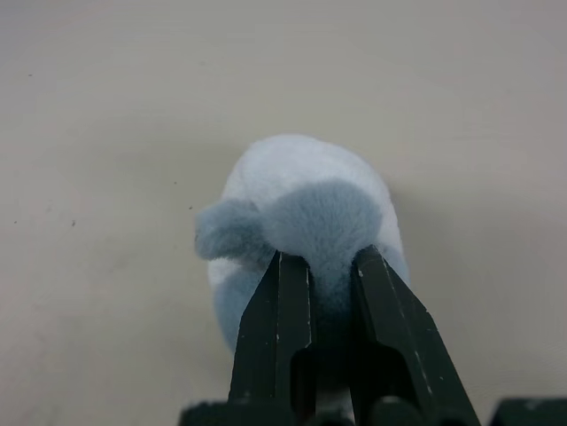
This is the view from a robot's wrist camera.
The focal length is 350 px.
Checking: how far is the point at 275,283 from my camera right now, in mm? Depth: 68 mm.
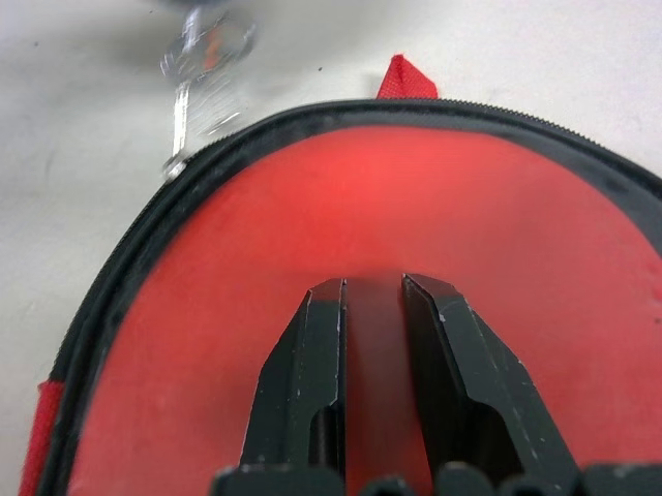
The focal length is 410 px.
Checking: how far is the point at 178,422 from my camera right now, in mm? Depth: 89 mm.
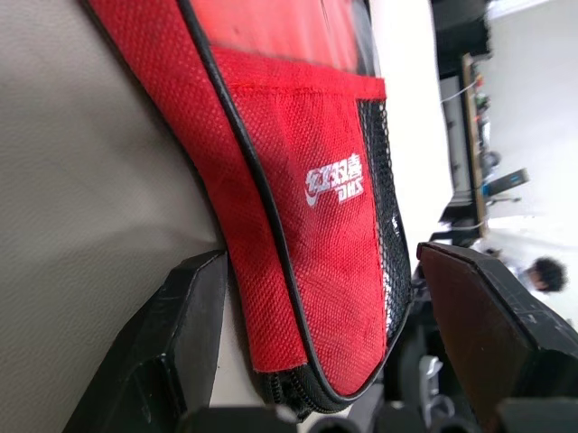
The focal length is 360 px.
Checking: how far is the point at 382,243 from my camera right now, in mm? Depth: 176 mm.
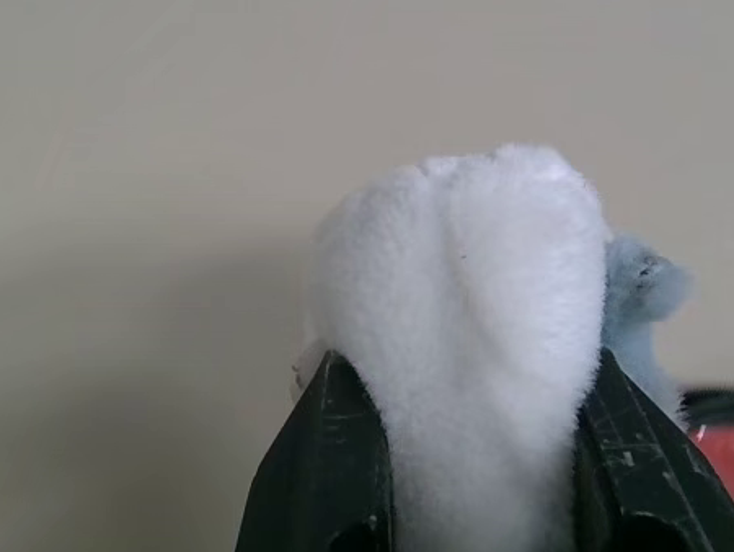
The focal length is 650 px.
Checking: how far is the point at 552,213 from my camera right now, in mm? Depth: 75 mm.
